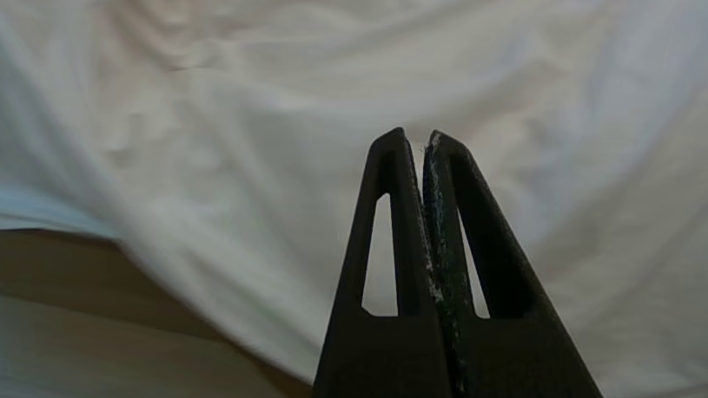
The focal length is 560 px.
**What is the distance between the hanging duvet at (x=430, y=31) and pixel (x=384, y=86), measured point to point?
1: 11.4 cm
2: 21.0 cm
3: 6.2 cm
4: 3.3 cm**
3

**Could you estimate how far the hanging duvet at (x=430, y=31) is from the camera?
1: 27.2 cm
2: 39.6 cm
3: 57.6 cm**
2

**What's the range from the camera to pixel (x=704, y=315)?
1: 7.7 cm
2: 35.5 cm
3: 3.6 cm
4: 16.5 cm**
2

**What's the depth of pixel (x=656, y=385) in this frame?
1: 75.1 cm
2: 148.0 cm
3: 38.1 cm**
3

**How far into the scene is pixel (x=320, y=22), counting from the camera?
1: 42.0 cm
2: 25.3 cm**
1

